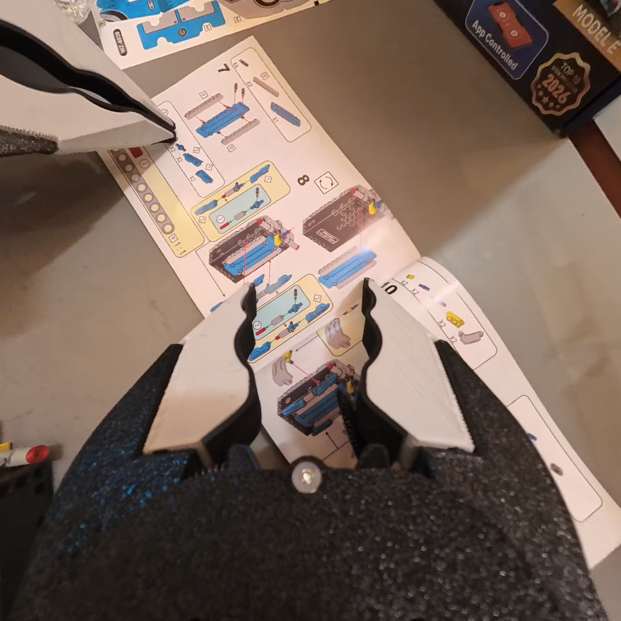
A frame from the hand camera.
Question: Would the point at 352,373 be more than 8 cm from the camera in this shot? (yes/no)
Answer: yes

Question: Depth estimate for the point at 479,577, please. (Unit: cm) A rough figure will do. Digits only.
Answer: 4

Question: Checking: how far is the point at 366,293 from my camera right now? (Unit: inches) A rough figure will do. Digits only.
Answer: 5

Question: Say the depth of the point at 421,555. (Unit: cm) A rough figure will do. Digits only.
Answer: 4

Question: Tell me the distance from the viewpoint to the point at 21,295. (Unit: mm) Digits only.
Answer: 157

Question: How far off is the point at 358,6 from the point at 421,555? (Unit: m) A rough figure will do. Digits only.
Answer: 0.28

